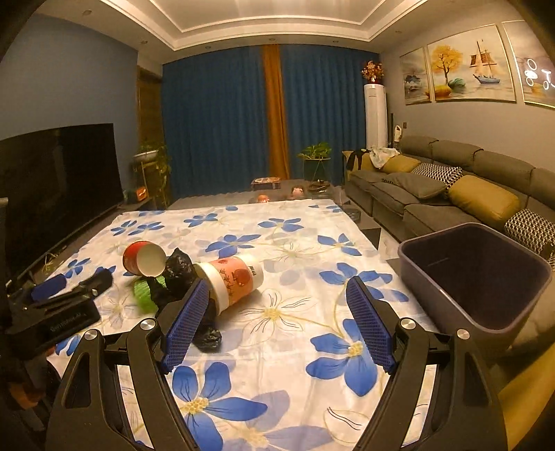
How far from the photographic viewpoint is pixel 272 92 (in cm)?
284.9

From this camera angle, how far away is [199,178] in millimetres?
3335

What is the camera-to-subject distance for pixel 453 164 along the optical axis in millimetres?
1492

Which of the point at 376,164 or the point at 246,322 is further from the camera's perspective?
the point at 376,164

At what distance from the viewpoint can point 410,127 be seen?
2.38 m

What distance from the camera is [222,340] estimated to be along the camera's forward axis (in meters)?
0.22

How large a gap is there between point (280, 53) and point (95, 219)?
3357mm

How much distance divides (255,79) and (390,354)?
3.59m

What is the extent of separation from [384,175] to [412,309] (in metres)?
2.23

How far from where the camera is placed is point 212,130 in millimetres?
3045

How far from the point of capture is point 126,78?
169.3 cm

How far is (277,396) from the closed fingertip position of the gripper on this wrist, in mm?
120

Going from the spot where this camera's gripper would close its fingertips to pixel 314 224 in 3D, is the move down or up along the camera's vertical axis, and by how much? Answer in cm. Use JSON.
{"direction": "up", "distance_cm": 4.3}

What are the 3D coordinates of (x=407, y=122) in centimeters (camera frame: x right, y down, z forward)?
(190.5, -152.9, 243.1)

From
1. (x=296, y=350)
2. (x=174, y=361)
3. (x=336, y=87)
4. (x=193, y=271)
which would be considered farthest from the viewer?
(x=336, y=87)

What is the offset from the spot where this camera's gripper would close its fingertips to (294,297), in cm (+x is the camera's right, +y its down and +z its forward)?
(2.4, 5.9, 15.3)

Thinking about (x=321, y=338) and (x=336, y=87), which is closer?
(x=321, y=338)

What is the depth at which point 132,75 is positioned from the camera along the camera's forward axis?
70.96 inches

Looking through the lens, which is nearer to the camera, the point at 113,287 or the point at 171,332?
the point at 171,332

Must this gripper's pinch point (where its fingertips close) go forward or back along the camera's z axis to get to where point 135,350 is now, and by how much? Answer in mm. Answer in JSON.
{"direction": "back", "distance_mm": 75}

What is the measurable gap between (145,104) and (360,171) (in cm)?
315.2

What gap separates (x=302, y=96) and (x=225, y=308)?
3.42 metres

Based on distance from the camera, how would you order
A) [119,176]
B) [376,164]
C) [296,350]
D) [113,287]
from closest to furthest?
[296,350]
[113,287]
[119,176]
[376,164]

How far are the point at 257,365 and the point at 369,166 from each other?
279.0 cm

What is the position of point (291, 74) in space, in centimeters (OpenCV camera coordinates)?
(24.6, -238.5, 273.4)

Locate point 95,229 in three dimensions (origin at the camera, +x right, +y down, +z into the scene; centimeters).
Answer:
(-147.8, 1.4, 130.0)

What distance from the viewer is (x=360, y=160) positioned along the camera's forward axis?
8.430 feet
